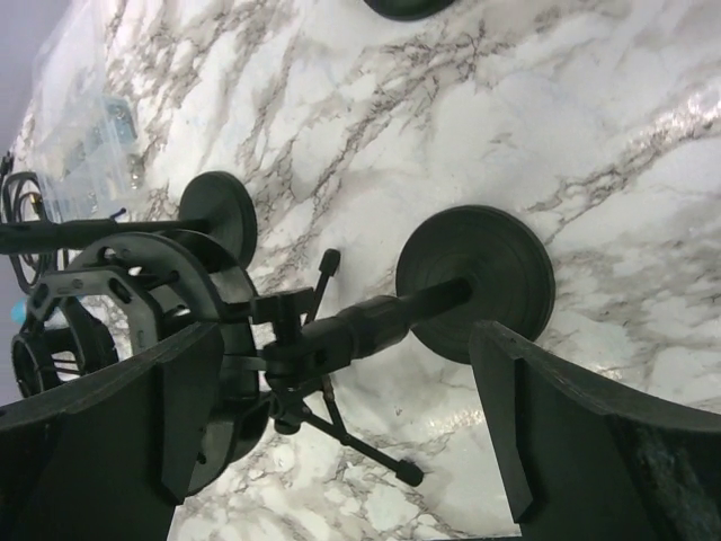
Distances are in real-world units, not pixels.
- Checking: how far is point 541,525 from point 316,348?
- It's about 9.3 cm.
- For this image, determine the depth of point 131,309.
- Roughly 15.6 cm from the viewpoint.
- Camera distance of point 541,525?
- Around 9.3 cm.
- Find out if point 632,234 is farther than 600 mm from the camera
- no
